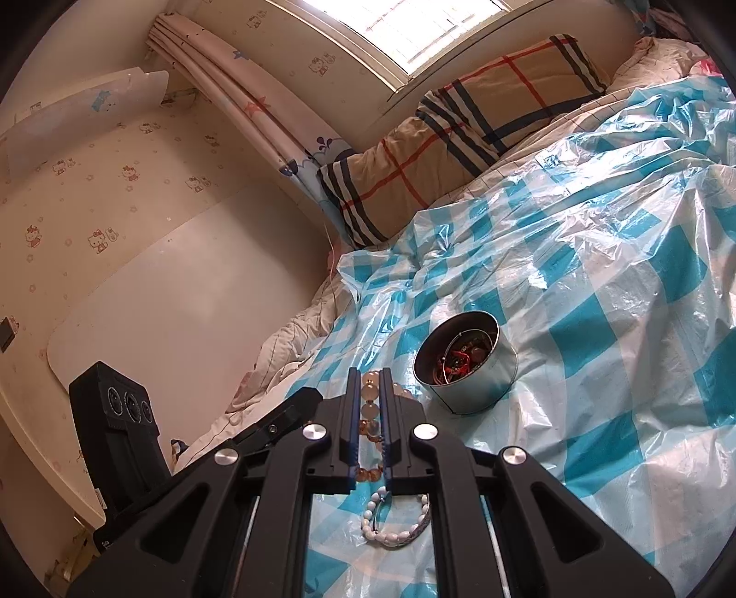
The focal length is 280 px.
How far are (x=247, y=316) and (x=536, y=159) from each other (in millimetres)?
1069

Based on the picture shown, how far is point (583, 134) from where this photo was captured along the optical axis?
0.414 meters

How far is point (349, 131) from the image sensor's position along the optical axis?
1.079 m

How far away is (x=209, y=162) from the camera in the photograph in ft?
3.751

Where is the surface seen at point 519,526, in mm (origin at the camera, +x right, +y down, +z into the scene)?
(32, 48, 39)

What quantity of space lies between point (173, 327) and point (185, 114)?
1.276 m

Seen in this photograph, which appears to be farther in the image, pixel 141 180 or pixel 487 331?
pixel 141 180

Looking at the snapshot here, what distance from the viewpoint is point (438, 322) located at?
38.7 centimetres

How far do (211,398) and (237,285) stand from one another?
1.463 feet

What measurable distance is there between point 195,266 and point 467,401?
1034 mm

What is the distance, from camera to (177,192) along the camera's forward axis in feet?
3.182

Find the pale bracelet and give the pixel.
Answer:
(370, 404)

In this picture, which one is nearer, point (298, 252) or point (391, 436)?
point (391, 436)

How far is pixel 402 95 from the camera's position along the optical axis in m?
0.908

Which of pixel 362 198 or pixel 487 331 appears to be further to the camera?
pixel 362 198

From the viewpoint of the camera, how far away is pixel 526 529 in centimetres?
3.7

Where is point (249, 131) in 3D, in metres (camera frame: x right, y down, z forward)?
(-0.508, -0.723, 0.990)

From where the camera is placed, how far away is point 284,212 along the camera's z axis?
1.338m
